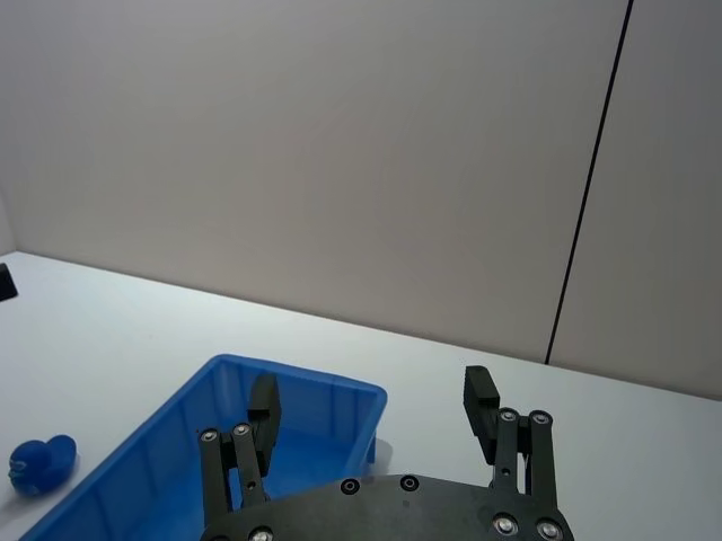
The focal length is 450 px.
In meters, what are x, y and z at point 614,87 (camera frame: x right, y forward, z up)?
(0.250, 0.432, 0.180)

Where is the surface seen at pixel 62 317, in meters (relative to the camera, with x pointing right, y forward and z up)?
(-0.426, 0.633, -0.067)

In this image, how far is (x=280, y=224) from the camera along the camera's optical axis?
0.627 meters

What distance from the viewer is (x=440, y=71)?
19.01 inches

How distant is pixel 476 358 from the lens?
0.562m

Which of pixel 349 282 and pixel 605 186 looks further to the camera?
pixel 349 282

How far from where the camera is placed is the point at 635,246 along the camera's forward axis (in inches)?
18.71

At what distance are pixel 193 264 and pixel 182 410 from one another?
1.212 feet

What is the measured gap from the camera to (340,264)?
61.6 centimetres

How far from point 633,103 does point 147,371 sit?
1.971 feet

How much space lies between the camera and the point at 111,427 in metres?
0.444

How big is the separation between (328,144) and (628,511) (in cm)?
48.6

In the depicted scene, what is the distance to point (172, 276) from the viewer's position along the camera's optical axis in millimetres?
735

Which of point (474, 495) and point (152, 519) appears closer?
point (474, 495)

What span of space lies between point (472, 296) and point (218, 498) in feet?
1.584

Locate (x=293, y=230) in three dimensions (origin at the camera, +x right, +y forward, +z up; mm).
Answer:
(-91, 622, 57)

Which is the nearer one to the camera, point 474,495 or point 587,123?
point 474,495

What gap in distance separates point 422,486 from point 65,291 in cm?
76.8

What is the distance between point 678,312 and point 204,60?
64.6 centimetres

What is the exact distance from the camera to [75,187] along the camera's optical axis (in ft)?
2.432

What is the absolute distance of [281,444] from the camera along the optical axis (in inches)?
16.57

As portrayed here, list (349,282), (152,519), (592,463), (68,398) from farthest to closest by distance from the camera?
(349,282) > (68,398) > (592,463) > (152,519)

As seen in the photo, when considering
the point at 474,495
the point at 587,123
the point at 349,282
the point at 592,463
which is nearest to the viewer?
the point at 474,495
